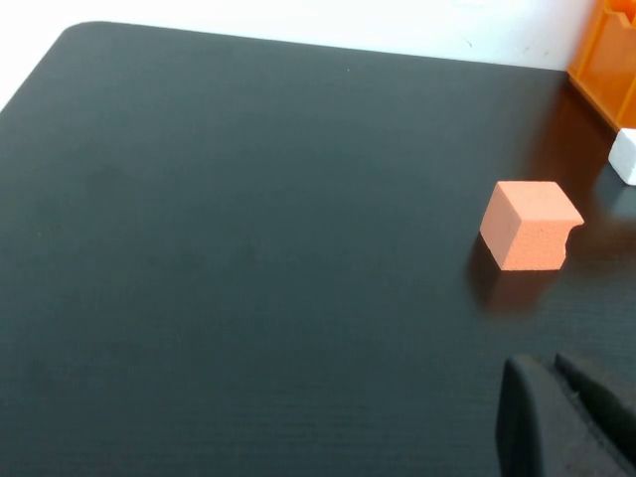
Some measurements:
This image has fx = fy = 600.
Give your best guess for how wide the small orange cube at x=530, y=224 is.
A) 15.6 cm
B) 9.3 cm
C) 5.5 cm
C)

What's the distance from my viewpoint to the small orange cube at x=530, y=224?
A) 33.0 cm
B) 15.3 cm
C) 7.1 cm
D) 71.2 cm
A)

